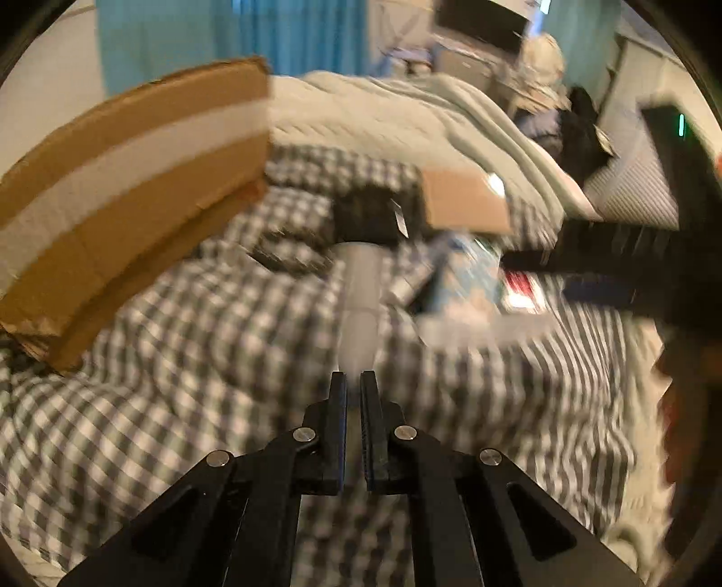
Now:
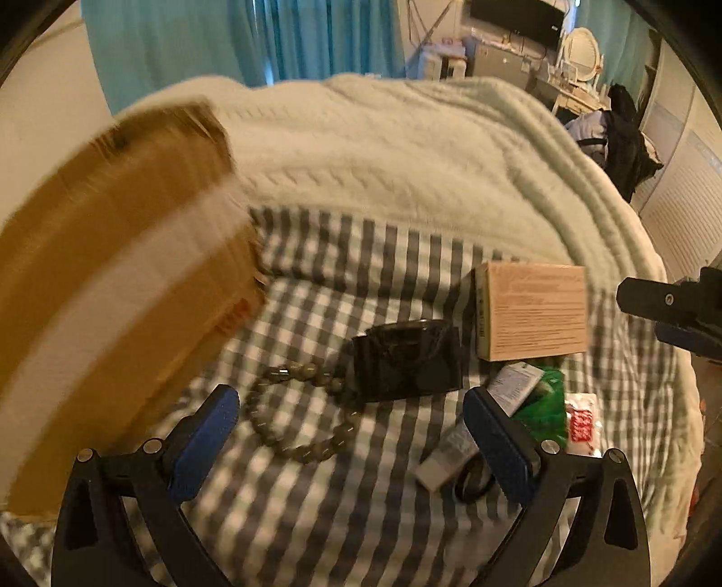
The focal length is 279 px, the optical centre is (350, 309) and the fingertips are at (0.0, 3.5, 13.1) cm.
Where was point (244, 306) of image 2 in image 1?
[255, 187]
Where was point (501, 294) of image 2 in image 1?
[436, 189]
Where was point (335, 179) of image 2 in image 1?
[313, 129]
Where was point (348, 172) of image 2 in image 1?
[323, 126]
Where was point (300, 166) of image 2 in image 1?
[288, 122]
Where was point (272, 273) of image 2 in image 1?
[270, 181]
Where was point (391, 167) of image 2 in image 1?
[355, 125]
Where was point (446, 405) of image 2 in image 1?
[401, 253]
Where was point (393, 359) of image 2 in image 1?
[360, 207]
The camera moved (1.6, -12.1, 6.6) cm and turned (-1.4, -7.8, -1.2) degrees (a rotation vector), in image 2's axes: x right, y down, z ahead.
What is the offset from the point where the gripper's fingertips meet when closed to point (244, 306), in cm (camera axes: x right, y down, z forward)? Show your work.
In image 1: (255, 187)
Lens distortion: too large to triangulate
Depth by eye: about 17.6 cm
Right of the camera: about -7.0 cm
Down from the camera: about -0.1 cm
From the fingertips = (right, down, depth) - fingertips = (-7.0, -0.1, 17.6) - (0.0, 3.5, 13.1) = (-7.0, -3.6, 4.5) cm
Would the fingertips close on that exact spot? no
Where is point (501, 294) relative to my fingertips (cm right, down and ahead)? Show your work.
In image 1: (436, 189)
Lens distortion: too large to triangulate
Depth by eye: about 17.7 cm
Right of the camera: about 10.7 cm
Down from the camera: about -1.0 cm
From the fingertips = (right, down, depth) - fingertips = (10.7, -1.0, 17.7) - (0.0, 3.5, 13.1) = (10.7, -4.5, 4.6) cm
Would the fingertips close on that exact spot? no
